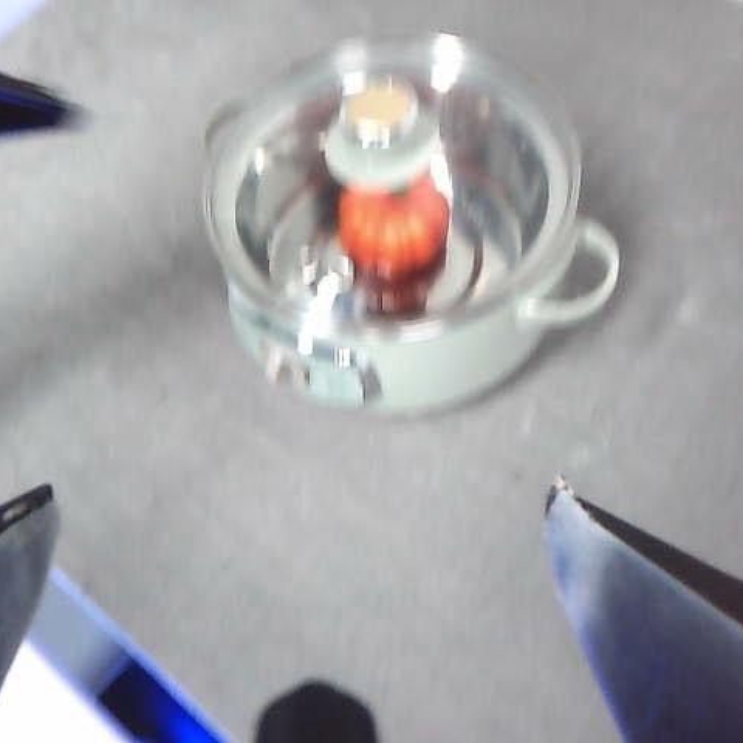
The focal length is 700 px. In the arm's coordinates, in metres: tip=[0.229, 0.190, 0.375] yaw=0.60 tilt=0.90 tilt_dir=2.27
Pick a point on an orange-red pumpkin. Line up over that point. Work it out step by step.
Orange-red pumpkin: at (393, 228)
Going straight down, the gripper lands at: (366, 690)
Offset right in the image: about 0.031 m
Offset up in the image: about 0.274 m
Image right, in the arm's axes = (cos(yaw), sin(yaw)) = (cos(0.60), sin(0.60)) = (0.825, 0.565)
Image up, in the arm's axes = (-sin(yaw), cos(yaw)) = (-0.565, 0.825)
Move = offset right * image right + offset up * image up = 0.031 * (0.825, 0.565) + 0.274 * (-0.565, 0.825) = (-0.129, 0.244) m
Goal = tip + move = (0.229, 0.190) + (-0.129, 0.244) = (0.100, 0.434) m
Length of the move = sqrt((-0.129)^2 + 0.244^2) = 0.276 m
Already lined up (within 0.02 m)? 0.276 >= 0.02, so no
